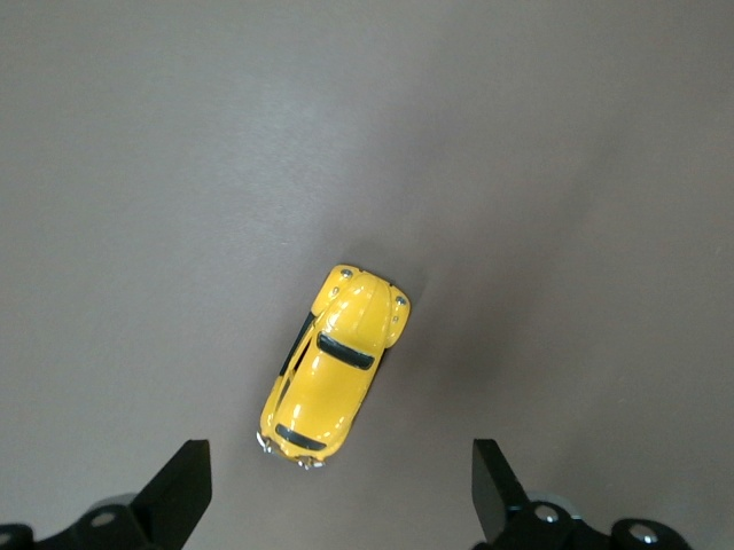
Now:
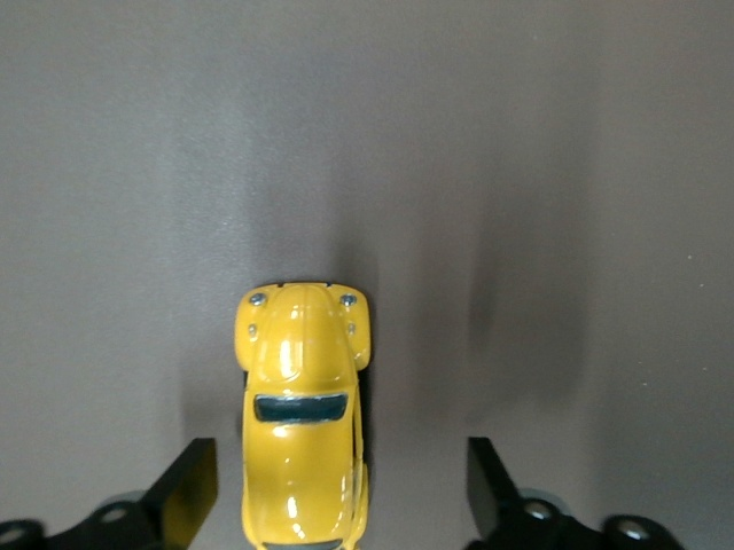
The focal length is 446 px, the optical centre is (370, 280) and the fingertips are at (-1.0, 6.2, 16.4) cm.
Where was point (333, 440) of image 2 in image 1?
[354, 382]
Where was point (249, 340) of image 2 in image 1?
[330, 296]
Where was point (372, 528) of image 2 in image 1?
[344, 450]
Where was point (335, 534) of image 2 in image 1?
[321, 440]
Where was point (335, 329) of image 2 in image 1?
[386, 315]
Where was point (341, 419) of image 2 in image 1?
[365, 371]
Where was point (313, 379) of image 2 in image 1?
[359, 339]
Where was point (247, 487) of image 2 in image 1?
[283, 384]
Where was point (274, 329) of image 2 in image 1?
[349, 297]
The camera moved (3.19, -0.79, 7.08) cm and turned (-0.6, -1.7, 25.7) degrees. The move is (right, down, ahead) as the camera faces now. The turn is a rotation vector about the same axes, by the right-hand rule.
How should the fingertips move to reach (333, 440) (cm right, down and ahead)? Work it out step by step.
Same point in image 1: (354, 382)
Lens distortion: small
With the camera's turn undone = (354, 382) rotated by (0.6, 1.7, -25.7) degrees = (412, 371)
Shift in x = 412 - 333 = 79 px
Pixels from centre = 412 - 370 = 42 px
Depth = (focal length × move right - pixels from centre × move ahead) / shift = (446 × 3.19 - 42 × 7.08) / 79 = (1422.74 - 297.36) / 79 = 1125.38 / 79 = 14.2 cm
Right of the camera = (x - centre x) × depth / focal length = (333 - 370) × 14.2 / 446 = -1.2 cm
Down from the camera = (y - centre y) × depth / focal length = (440 - 280) × 14.2 / 446 = 5.1 cm
From the fingertips = (right, down, depth) - fingertips = (-1.2, 5.1, 14.2) - (-1.0, 6.2, 16.4) = (-0.2, -1.1, -2.2) cm
Would the fingertips close on that exact spot? maybe
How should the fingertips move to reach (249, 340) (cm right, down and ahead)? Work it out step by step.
Same point in image 1: (330, 296)
Lens distortion: small
With the camera's turn undone = (330, 296) rotated by (0.6, 1.7, -25.7) degrees = (353, 304)
Shift in x = 353 - 249 = 104 px
Pixels from centre = 353 - 370 = -17 px
Depth = (focal length × move right - pixels from centre × move ahead) / shift = (446 × 3.19 - (-17) × 7.08) / 104 = (1422.74 - (-120.36)) / 104 = 1543.1 / 104 = 14.8 cm
Right of the camera = (x - centre x) × depth / focal length = (249 - 370) × 14.8 / 446 = -4.0 cm
Down from the camera = (y - centre y) × depth / focal length = (340 - 280) × 14.8 / 446 = 2.0 cm
From the fingertips = (right, down, depth) - fingertips = (-4.0, 2.0, 14.8) - (-1.0, 6.2, 16.4) = (-3.0, -4.2, -1.6) cm
Would the fingertips close on that exact spot? no
